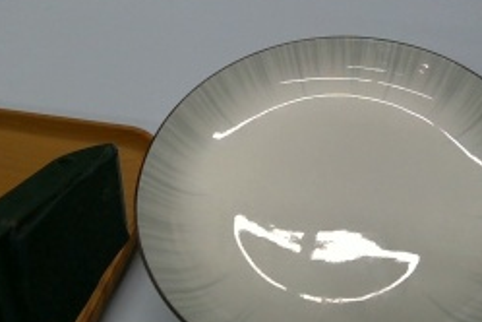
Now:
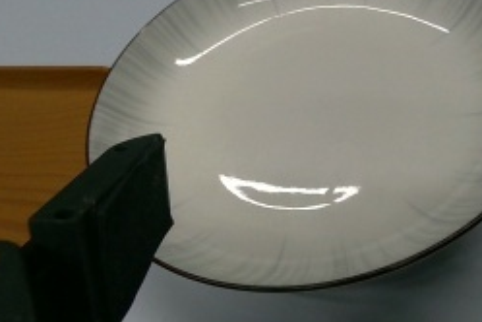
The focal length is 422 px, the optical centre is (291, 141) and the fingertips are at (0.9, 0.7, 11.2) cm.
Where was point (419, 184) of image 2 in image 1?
[439, 282]
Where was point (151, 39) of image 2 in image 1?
[189, 110]
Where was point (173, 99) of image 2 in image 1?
[207, 171]
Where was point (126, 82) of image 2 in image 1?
[164, 150]
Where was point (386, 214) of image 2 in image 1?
[410, 309]
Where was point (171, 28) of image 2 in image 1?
[207, 100]
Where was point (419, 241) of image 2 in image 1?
out of view
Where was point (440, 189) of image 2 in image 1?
[462, 289]
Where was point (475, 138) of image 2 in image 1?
out of view
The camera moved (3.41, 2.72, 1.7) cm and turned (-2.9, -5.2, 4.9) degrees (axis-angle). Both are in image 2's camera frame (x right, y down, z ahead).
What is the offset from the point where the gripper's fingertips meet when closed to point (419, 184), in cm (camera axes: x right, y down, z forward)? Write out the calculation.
Same point in image 1: (439, 282)
Lens distortion: small
Corrected for the turn = (439, 282) rotated by (2.9, 5.2, -4.9) degrees = (492, 248)
Parallax in x = 492 − 419 = 73 px
Pixels from centre = 492 − 291 = 201 px
Depth = (focal length × move right − pixels from centre × move ahead) / parallax = (422 × 3.41 − 201 × 1.7) / 73 = (1439.02 − 341.7) / 73 = 1097.32 / 73 = 15.0 cm
Right of the camera = (x − centre x) × depth / focal length = (419 − 291) × 15.0 / 422 = 4.5 cm
Down from the camera = (y − centre y) × depth / focal length = (184 − 141) × 15.0 / 422 = 1.5 cm
Offset = (right, down, depth) − fingertips = (4.5, 1.5, 15.0) − (0.9, 0.7, 11.2) = (3.6, 0.8, 3.8) cm
Between the fingers? no
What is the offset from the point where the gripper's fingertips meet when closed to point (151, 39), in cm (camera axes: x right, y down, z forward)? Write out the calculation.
Same point in image 1: (189, 110)
Lens distortion: small
Corrected for the turn = (189, 110) rotated by (2.9, 5.2, -4.9) degrees = (225, 96)
Parallax in x = 225 − 151 = 74 px
Pixels from centre = 225 − 291 = -66 px
Depth = (focal length × move right − pixels from centre × move ahead) / parallax = (422 × 3.41 − (-66) × 1.7) / 74 = (1439.02 − (-112.2)) / 74 = 1551.22 / 74 = 21.0 cm
Right of the camera = (x − centre x) × depth / focal length = (151 − 291) × 21.0 / 422 = -7.0 cm
Down from the camera = (y − centre y) × depth / focal length = (39 − 141) × 21.0 / 422 = -5.1 cm
Offset = (right, down, depth) − fingertips = (-7.0, -5.1, 21.0) − (0.9, 0.7, 11.2) = (-7.9, -5.8, 9.8) cm
Between the fingers? no
